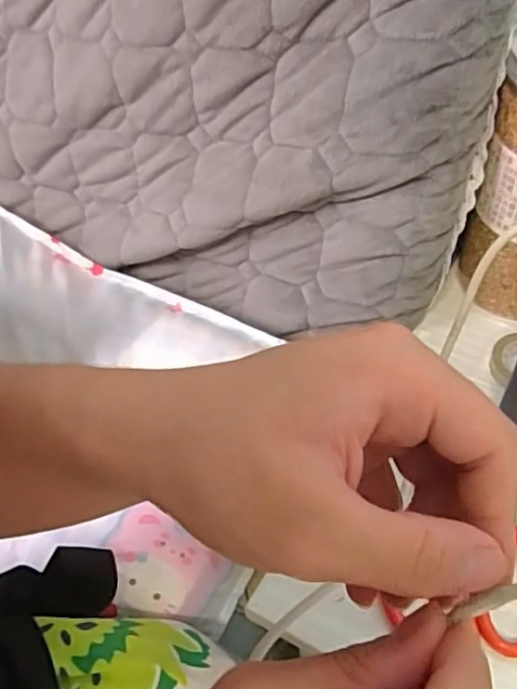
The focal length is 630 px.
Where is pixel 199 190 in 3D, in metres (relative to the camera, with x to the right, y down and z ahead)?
(-0.043, -0.115, 0.495)

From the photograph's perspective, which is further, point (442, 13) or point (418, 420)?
point (442, 13)

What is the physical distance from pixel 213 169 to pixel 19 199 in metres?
0.244

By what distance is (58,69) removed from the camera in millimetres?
512

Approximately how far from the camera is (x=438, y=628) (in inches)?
6.41

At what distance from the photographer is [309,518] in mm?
145

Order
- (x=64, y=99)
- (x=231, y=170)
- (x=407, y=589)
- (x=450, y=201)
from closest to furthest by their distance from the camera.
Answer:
(x=407, y=589) → (x=450, y=201) → (x=231, y=170) → (x=64, y=99)

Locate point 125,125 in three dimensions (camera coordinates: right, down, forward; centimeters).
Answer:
(-10.0, -16.7, 51.2)

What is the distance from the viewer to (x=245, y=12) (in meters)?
0.400

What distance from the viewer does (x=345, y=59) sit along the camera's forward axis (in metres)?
0.391

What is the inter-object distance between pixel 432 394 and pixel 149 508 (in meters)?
0.324

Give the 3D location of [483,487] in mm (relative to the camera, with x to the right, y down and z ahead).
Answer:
(63, 40, 170)

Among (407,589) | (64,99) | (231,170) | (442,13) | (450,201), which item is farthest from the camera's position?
(64,99)

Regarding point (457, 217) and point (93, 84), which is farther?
point (93, 84)

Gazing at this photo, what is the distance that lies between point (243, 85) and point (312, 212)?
0.095 meters

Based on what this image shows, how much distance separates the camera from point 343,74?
392mm

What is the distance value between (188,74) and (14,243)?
253 millimetres

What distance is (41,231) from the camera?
620 mm

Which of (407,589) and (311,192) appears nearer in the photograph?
(407,589)

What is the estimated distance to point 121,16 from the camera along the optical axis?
454 mm

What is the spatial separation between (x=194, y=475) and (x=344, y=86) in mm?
305

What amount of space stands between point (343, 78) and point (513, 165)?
4.64 inches

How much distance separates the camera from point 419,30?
355 millimetres
